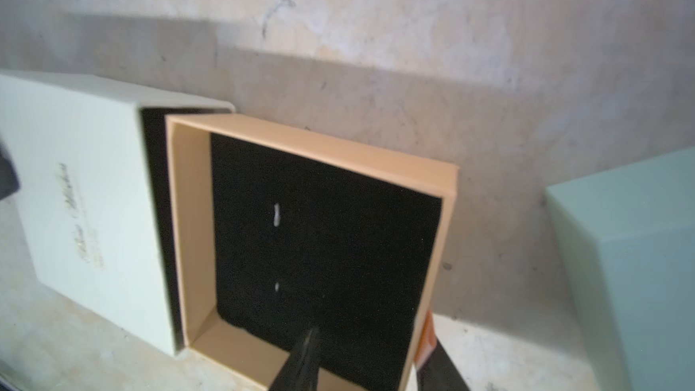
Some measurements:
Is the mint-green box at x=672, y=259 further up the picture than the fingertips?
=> yes
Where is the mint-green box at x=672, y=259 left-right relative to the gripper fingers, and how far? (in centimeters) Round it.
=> right 5
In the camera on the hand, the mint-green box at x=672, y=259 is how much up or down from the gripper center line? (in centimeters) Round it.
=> up 5
